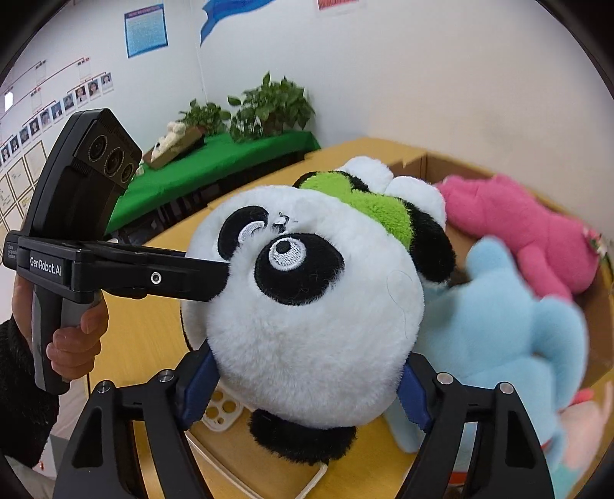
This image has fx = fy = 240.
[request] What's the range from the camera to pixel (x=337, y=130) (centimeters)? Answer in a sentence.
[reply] From where the picture was taken, pixel (x=337, y=130) is about 100.6 cm away.
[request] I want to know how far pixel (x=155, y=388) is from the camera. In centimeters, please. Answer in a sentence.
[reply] The distance from the camera to pixel (x=155, y=388) is 6.2 cm.
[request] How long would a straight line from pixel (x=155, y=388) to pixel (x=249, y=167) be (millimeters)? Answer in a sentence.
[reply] The segment joining pixel (x=155, y=388) and pixel (x=249, y=167) has a length of 1071 mm.
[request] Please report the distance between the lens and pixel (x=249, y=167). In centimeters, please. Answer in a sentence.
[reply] Pixel (x=249, y=167) lies at roughly 99.5 cm from the camera.
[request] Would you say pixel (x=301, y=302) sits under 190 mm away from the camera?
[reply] Yes.
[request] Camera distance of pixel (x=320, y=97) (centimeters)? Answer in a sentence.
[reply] The range from the camera to pixel (x=320, y=97) is 94.0 cm.
